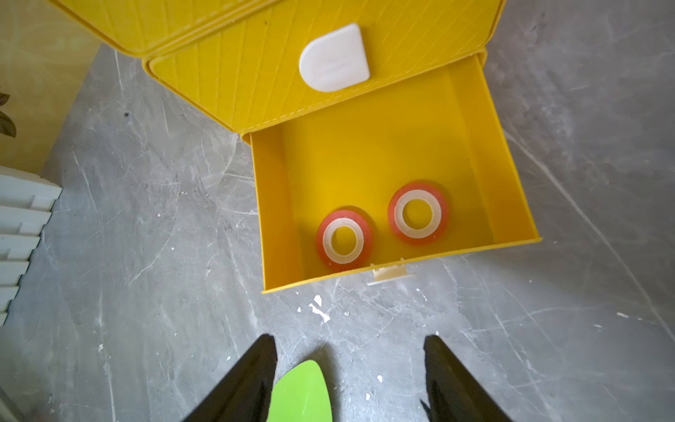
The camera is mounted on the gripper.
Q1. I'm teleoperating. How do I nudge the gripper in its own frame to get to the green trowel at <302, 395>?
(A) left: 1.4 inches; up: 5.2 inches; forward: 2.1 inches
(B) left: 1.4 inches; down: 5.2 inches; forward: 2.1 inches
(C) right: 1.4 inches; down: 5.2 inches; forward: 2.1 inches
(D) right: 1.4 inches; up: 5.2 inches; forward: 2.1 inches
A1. B

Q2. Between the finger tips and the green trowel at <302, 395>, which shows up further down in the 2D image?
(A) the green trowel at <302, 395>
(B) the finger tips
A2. A

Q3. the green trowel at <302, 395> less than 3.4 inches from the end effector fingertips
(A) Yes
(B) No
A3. B

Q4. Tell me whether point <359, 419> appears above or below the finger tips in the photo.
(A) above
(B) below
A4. B

